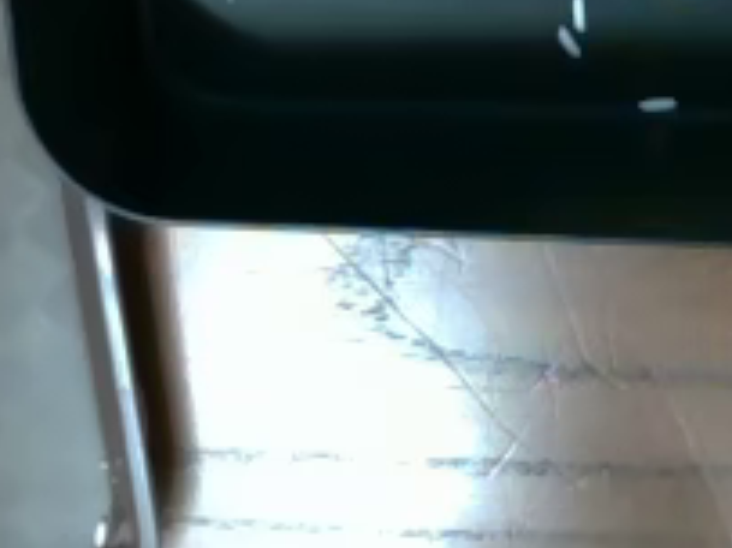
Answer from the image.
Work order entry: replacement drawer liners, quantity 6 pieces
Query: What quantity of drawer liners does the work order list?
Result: The work order lists 6 pieces.
Query: delta depth the point near <632, 466> vs the spot at <665, 142>? I need it in cm.
Result: 3.5 cm
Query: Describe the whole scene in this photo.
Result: A dark container with a rounded corner fills the top of the view, with a few small pale marks or pieces in it. Below it is a shiny, scratched, brownish surface with a bright glare on the left and rough dark lines running across it. A shiny metallic-looking edge and a grey area run down the left side.
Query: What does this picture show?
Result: It shows a close view of a dark, round-cornered container above a scratched, shiny surface with a bright patch of glare.
Query: depth of the spot at <117, 55>
I need it in cm.
Result: 21.3 cm
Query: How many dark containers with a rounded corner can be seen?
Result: Just one
